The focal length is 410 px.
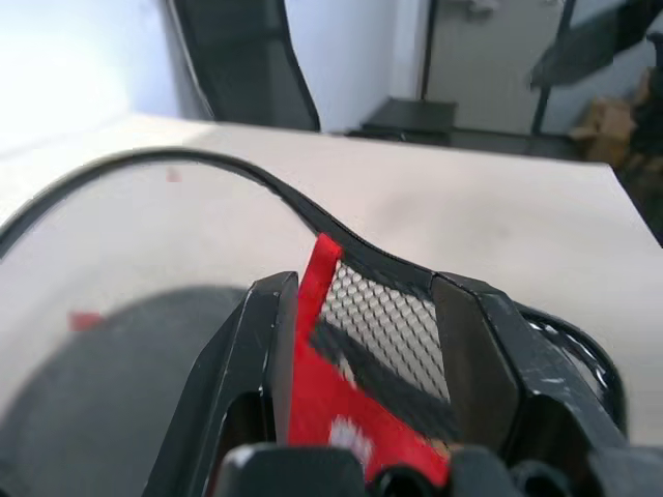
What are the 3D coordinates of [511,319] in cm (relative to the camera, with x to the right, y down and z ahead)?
(3.2, 1.2, 7.3)

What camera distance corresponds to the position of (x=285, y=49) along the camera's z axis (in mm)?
920

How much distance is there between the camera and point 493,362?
68 mm

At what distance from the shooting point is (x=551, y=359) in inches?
2.58

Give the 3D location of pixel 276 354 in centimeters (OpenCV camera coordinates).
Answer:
(-0.9, 1.7, 6.7)

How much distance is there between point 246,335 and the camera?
6.9 cm

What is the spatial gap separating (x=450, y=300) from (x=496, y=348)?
2.5 cm

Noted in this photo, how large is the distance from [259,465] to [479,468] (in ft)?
0.101

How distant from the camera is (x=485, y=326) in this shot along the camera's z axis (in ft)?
0.238

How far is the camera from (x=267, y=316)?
72 mm

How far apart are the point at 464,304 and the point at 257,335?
4.2cm

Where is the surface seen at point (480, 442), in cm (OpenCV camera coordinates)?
(2.7, 3.5, 7.3)

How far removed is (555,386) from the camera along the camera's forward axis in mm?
64

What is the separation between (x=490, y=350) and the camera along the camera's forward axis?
6.9 cm

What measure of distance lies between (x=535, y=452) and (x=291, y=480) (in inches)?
1.65

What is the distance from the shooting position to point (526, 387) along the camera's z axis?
6.3 cm
